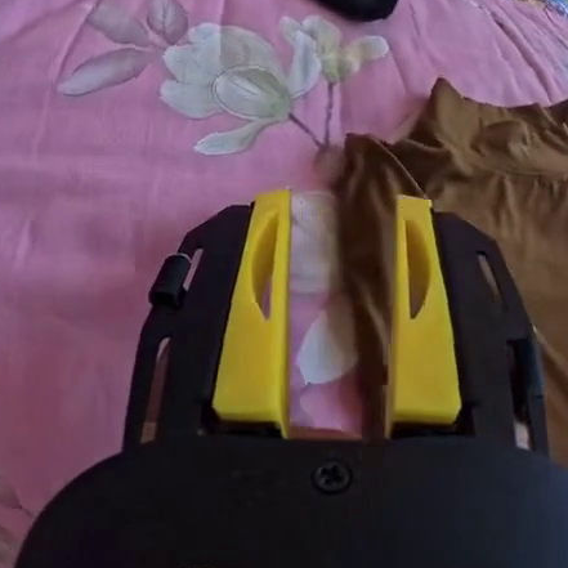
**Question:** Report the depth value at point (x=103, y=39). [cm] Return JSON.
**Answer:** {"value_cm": 17.9}

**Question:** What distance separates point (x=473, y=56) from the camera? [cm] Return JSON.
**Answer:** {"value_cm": 24.0}

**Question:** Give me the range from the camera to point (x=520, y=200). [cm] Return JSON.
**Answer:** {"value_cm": 21.4}

